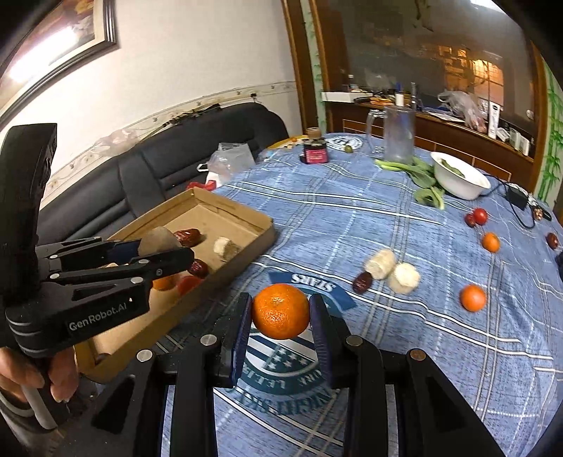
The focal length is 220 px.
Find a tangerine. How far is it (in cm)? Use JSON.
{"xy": [280, 311], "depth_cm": 11.0}
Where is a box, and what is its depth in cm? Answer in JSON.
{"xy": [253, 243], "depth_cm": 25.7}
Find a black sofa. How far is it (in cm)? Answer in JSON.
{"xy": [197, 158], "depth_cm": 103.6}
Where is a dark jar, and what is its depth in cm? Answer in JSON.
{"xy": [315, 149], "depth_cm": 46.1}
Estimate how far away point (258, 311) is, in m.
0.114
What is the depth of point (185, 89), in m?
1.003
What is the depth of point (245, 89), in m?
1.221
